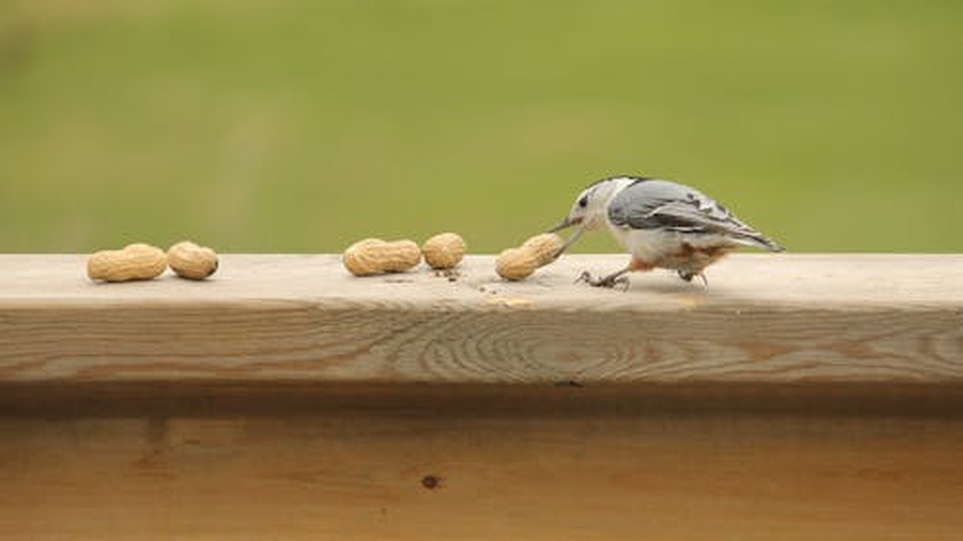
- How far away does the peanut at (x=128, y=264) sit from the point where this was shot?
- Maybe 98.4cm.
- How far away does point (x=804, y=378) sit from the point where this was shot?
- Maybe 89.0cm.
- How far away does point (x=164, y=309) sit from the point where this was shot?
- Maybe 89.4cm.
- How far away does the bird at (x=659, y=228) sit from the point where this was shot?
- Maybe 97.0cm.
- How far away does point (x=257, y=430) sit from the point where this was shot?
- Maybe 93.2cm.
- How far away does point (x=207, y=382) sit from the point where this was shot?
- Maybe 89.8cm.
